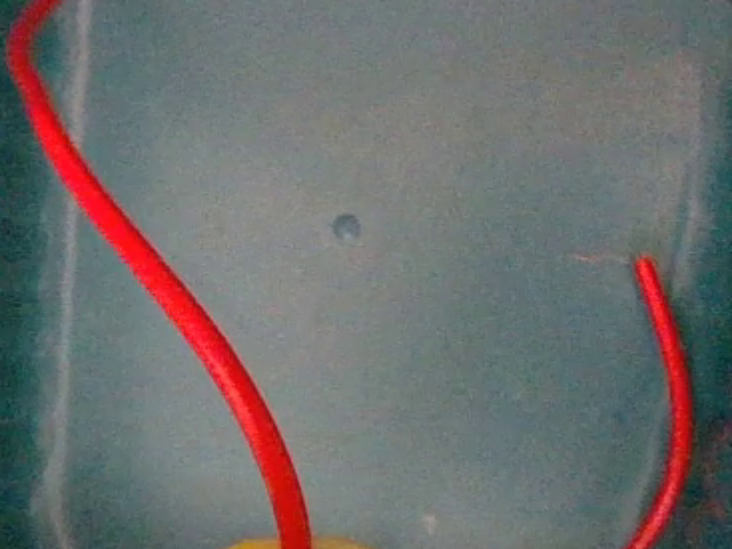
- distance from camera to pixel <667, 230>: 0.15 meters
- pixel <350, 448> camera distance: 0.17 meters
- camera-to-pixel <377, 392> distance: 0.16 meters
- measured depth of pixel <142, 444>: 0.18 meters
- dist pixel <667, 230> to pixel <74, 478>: 0.14 meters
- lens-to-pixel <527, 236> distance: 0.16 meters
